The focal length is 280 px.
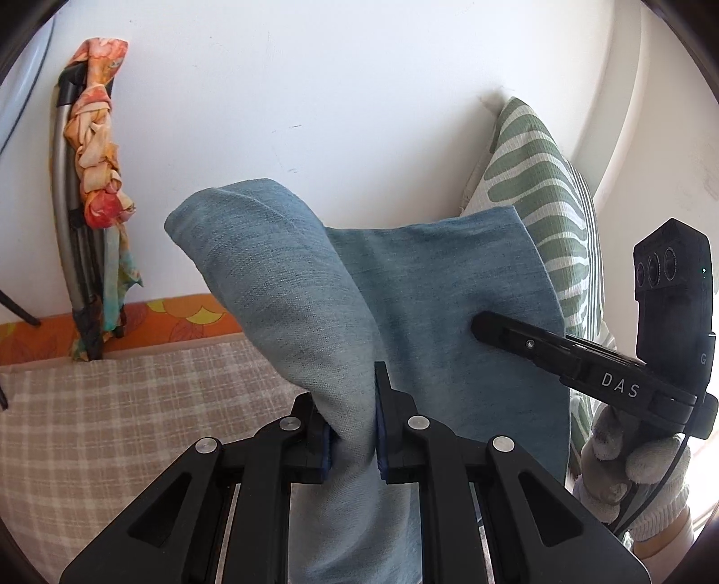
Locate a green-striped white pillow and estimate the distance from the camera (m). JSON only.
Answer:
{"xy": [535, 179], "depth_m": 0.341}

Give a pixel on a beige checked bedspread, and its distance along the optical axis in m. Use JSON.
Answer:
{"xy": [135, 427], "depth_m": 0.182}

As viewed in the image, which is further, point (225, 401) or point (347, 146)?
point (347, 146)

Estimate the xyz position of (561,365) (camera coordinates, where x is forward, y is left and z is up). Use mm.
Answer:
(104, -100, -33)

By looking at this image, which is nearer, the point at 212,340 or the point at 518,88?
the point at 212,340

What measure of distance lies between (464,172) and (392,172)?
0.166 metres

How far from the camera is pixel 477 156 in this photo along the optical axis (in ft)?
1.390

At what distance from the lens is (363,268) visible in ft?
0.561

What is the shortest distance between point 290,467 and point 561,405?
0.161m

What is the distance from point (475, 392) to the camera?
0.480 ft

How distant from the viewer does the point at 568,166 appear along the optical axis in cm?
48.4

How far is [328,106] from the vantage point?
0.261 metres

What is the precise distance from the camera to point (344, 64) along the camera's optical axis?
0.229 m

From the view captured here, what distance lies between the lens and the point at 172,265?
0.949 ft

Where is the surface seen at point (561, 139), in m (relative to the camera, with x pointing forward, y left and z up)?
(0.518, -0.585, 0.451)

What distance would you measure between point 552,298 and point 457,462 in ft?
0.430

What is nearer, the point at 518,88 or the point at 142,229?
the point at 142,229

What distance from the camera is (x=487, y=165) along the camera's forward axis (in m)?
0.410

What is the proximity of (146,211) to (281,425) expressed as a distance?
0.291 metres
